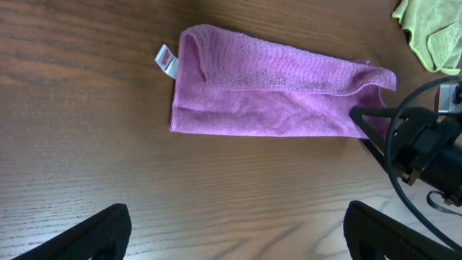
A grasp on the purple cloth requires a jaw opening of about 11 cm.
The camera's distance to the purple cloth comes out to 27 cm.
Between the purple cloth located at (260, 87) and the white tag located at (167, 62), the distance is 11 cm.
